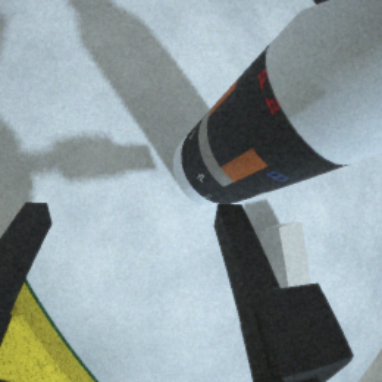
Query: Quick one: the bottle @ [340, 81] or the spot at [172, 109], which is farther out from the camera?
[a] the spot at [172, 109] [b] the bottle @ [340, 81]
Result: a
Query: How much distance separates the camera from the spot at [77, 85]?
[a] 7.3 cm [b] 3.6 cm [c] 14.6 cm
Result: c
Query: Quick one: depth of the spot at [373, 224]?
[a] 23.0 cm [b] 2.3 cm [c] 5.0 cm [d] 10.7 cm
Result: a
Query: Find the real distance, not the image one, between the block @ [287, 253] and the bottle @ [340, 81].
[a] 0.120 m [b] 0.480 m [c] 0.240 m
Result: a
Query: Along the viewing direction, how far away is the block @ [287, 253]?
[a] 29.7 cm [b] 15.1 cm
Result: b
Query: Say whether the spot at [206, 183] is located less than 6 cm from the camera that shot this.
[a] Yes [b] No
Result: b
